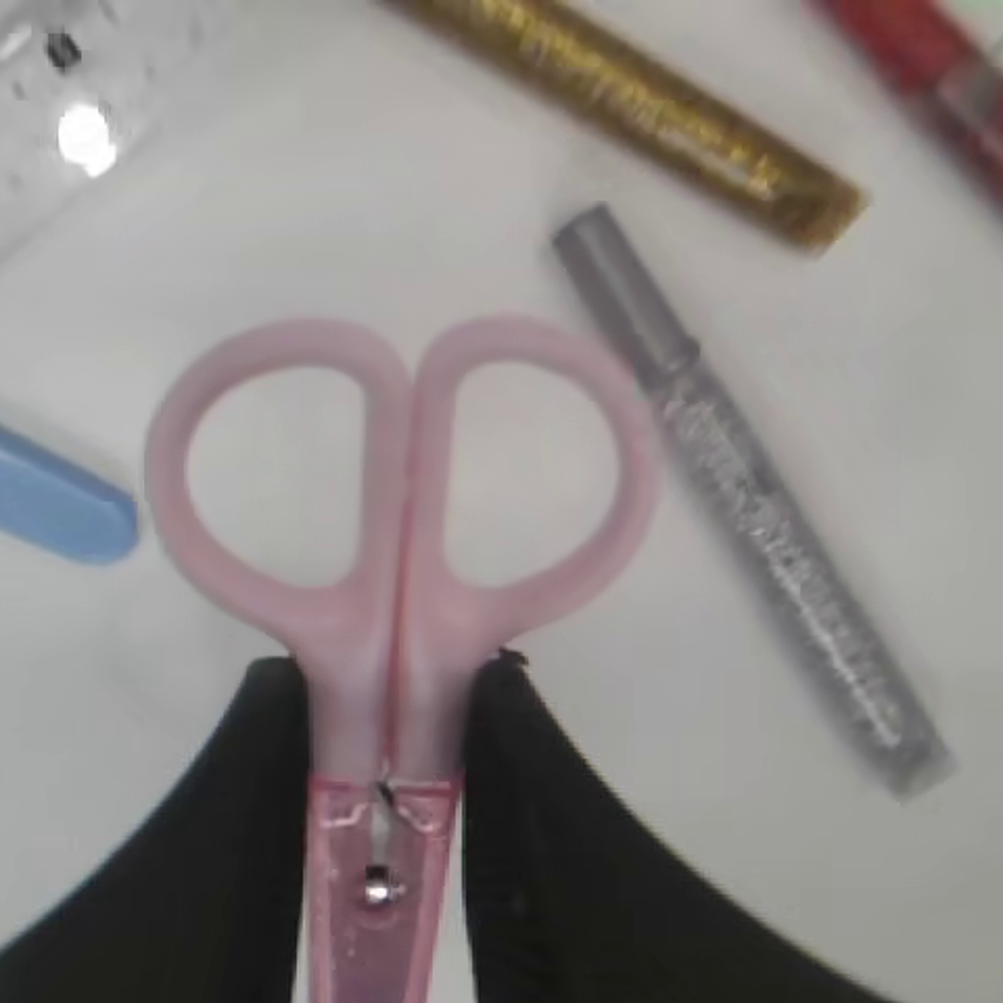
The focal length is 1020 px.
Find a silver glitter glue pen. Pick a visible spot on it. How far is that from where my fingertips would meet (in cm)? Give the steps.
Where the fingertips would meet: at (385, 737), depth: about 12.0 cm
Silver glitter glue pen: at (847, 659), depth: about 20.3 cm
Ahead = object depth - fingertip depth = 20.3 - 12.0 = 8.3 cm
Right of the fingertips: about 9.2 cm
Down from the fingertips: about 0.6 cm
Straight-line distance = sqrt(ahead^2 + right^2 + down^2) = sqrt(8.3^2 + 9.2^2 + 0.6^2) = 12.4 cm
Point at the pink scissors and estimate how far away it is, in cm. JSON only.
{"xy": [377, 872], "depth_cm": 12.2}
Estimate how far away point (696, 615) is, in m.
0.204
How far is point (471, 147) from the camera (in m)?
0.190
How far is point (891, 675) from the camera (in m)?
0.202
